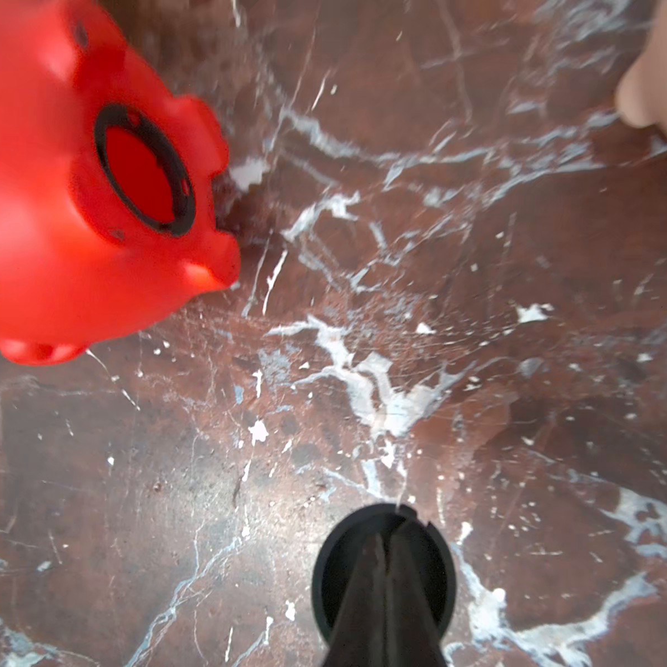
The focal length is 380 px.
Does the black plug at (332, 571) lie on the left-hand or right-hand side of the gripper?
Left

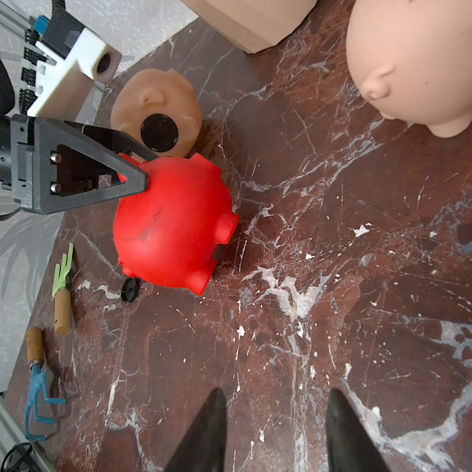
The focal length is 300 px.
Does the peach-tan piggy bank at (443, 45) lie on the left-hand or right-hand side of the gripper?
Right

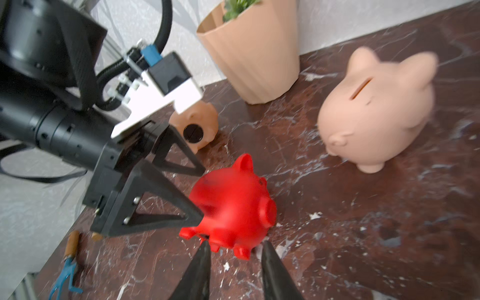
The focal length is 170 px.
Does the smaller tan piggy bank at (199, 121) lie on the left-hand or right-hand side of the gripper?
Left

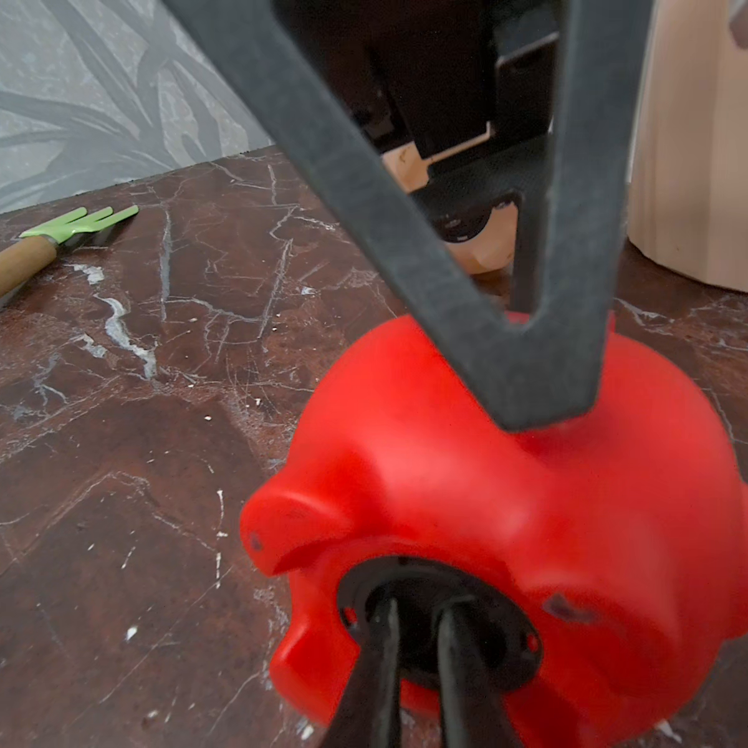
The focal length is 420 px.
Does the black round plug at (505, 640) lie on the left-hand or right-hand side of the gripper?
Right

